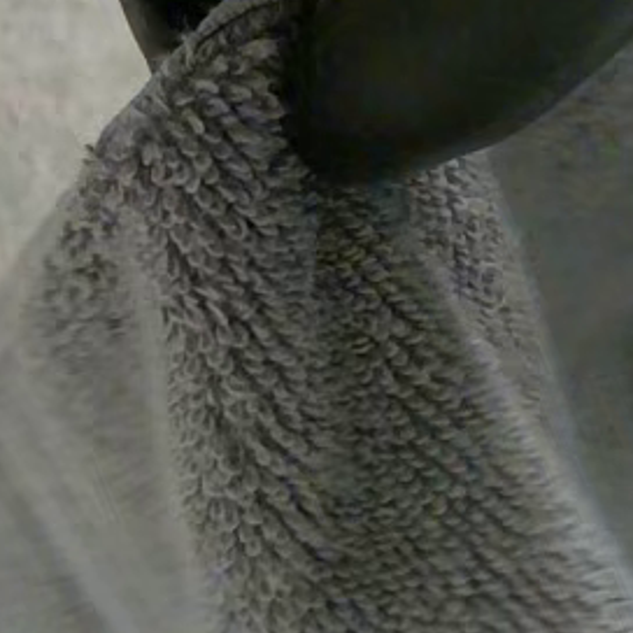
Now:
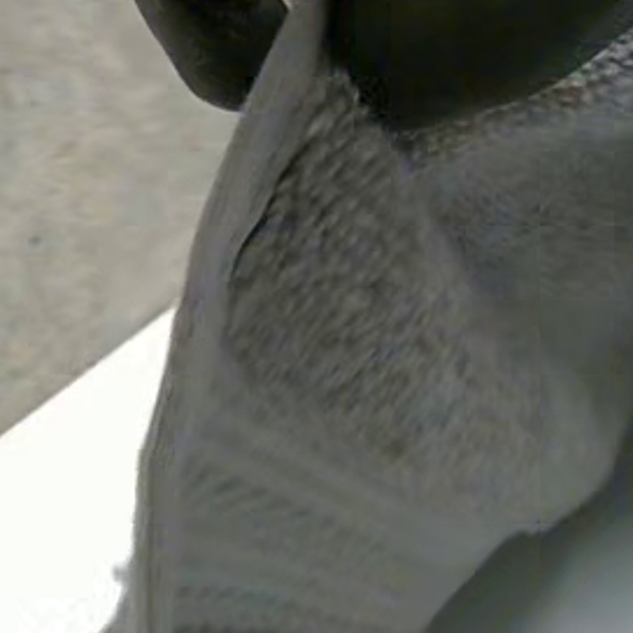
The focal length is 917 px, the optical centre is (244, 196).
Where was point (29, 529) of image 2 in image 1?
out of view
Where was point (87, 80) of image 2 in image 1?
out of view
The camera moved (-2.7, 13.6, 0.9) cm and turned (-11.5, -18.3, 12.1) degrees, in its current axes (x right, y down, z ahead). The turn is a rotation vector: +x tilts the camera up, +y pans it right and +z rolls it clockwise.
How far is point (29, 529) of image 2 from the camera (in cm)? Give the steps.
In image 1: out of view, so can't triangulate
Estimated depth ≈ 50.2 cm
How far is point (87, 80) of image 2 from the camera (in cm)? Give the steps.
In image 1: out of view, so can't triangulate
Estimated depth ≈ 65.7 cm
